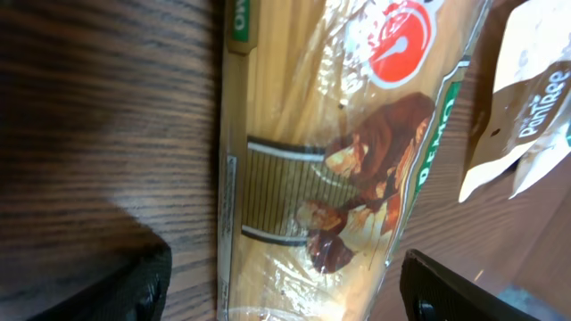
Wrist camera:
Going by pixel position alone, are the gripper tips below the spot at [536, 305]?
No

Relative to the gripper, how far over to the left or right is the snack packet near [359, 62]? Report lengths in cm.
Right by 1.9 cm

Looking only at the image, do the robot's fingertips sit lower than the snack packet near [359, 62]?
Yes

